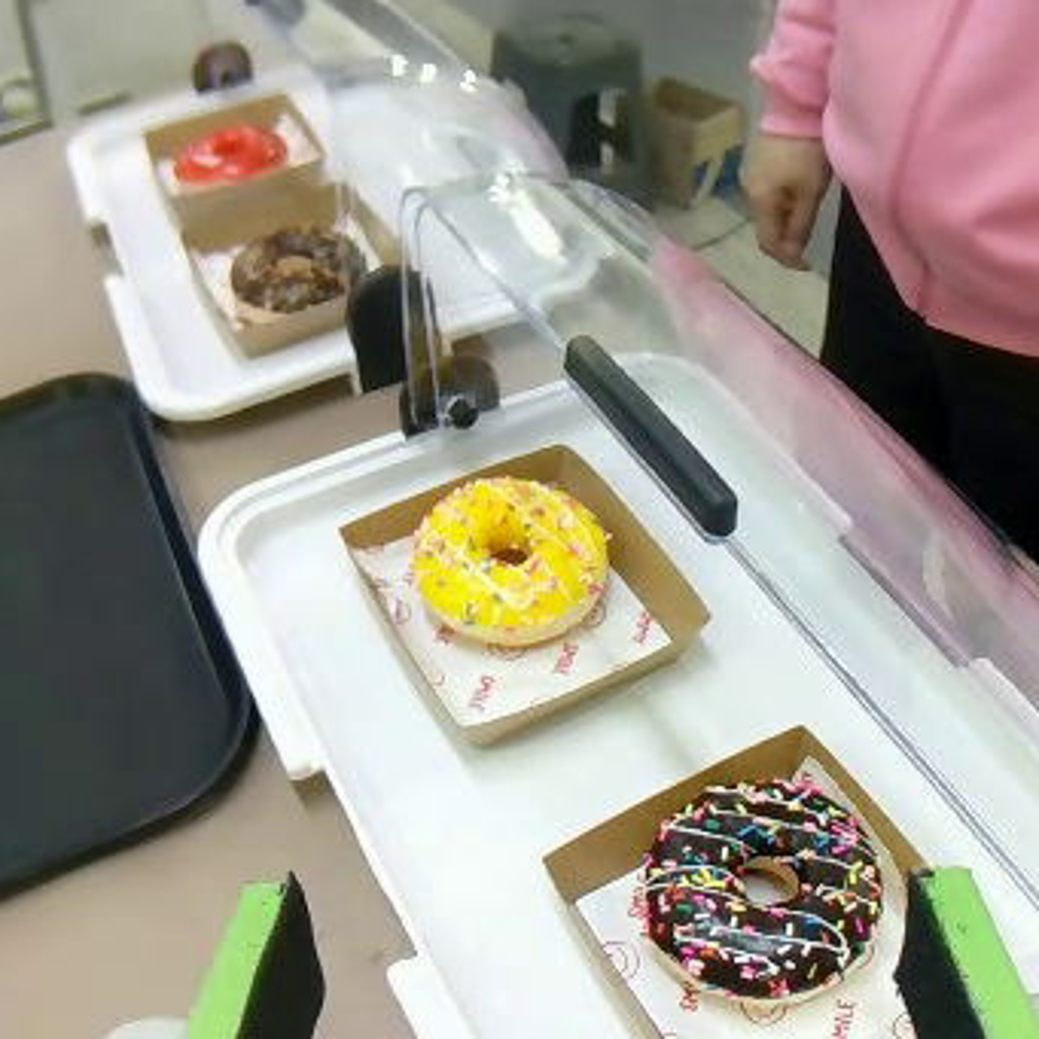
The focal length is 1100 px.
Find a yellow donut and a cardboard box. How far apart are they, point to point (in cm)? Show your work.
Yellow donut: pixel (510, 556), depth: about 53.3 cm
Cardboard box: pixel (638, 559), depth: about 54.0 cm
Offset in the image plane: about 6.2 cm
Depth offset = 54.0 - 53.3 = 0.7 cm
Total distance = sqrt(offset in the image plane^2 + depth offset^2) = sqrt(6.2^2 + 0.7^2) = 6.2 cm
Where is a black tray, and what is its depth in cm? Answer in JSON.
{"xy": [10, 693], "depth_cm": 48.1}
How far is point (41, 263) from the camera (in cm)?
74.4
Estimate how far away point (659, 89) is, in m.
2.63
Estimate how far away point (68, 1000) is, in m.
0.38
